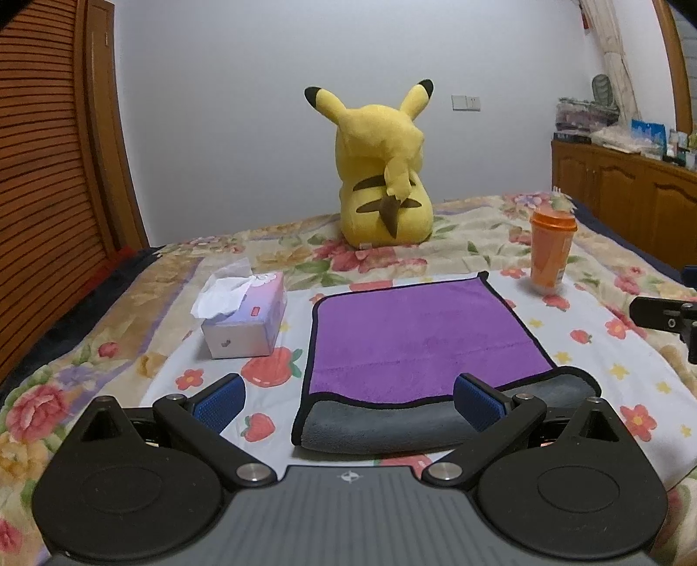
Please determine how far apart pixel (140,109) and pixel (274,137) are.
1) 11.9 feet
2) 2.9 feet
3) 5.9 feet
2)
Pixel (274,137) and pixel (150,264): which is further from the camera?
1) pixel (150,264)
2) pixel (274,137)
2)
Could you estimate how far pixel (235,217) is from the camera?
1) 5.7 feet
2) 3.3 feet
1)
